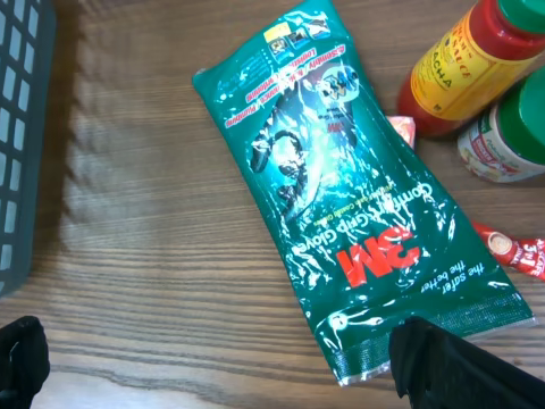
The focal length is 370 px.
Do you know how far the fingertips are from the small red sachet at 535,256? Give it in centimeters. Leave out the unit.
30.7

Sideways distance, fingertips to the green packet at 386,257? Give it in centimeters. Leave out the unit. Use signs: + is right.
+12.0

Robot, how far forward along the gripper's axis is the green packet from your fingertips? Give it in centimeters. Leave out the unit.
15.7

